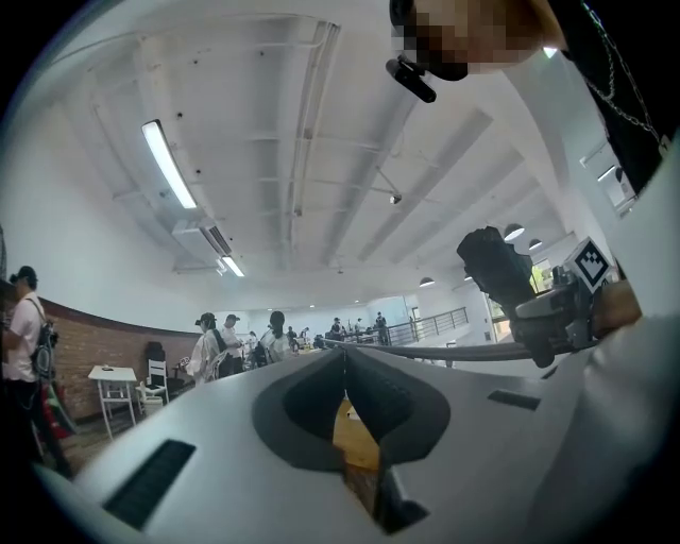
Input: How far from the camera would you say pixel (378, 303) is?
Output: 18.3 feet
Input: Please determine whether pixel (316, 272) is closer to the camera than pixel (438, 219).
Output: no
Input: Say the depth of pixel (259, 154).
Output: 5.3 feet
Input: dist pixel (438, 219) to pixel (275, 286)?
Output: 17.0 feet
Input: Distance, pixel (259, 154) to pixel (316, 272)?
Output: 12.7 feet
Input: Give an estimate of the distance between pixel (305, 295) and pixel (302, 299).
Output: 0.5 feet
Input: Please report the distance between the lens and pixel (302, 299).
Output: 16.1 feet
